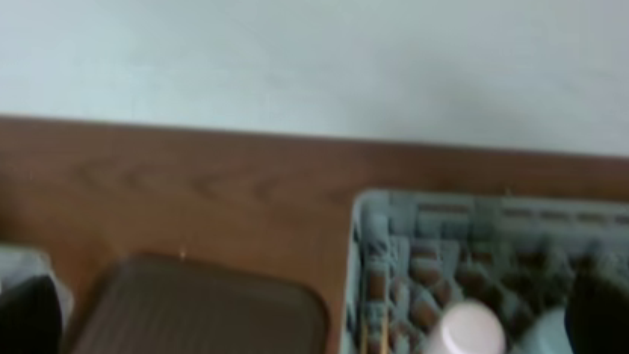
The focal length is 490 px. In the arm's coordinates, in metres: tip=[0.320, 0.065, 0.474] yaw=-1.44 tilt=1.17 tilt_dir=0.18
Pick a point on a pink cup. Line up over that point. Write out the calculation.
Pink cup: at (461, 348)
Going straight down, the gripper lands: below the image
Gap right in the image ~ 0.090 m
Gap up in the image ~ 0.120 m
Image right, in the arm's axes = (cos(yaw), sin(yaw)) = (cos(-1.44), sin(-1.44)) = (0.130, -0.991)
Image up, in the arm's axes = (-sin(yaw), cos(yaw)) = (0.991, 0.130)
Move = gap right * image right + gap up * image up = 0.090 * (0.130, -0.991) + 0.120 * (0.991, 0.130) = (0.131, -0.074) m
Goal = tip + move = (0.320, 0.065) + (0.131, -0.074) = (0.451, -0.009) m
Distance to move = sqrt(0.131**2 + (-0.074)**2) = 0.150 m
Lined up before the move (within 0.02 m)? 0.150 >= 0.02, so no
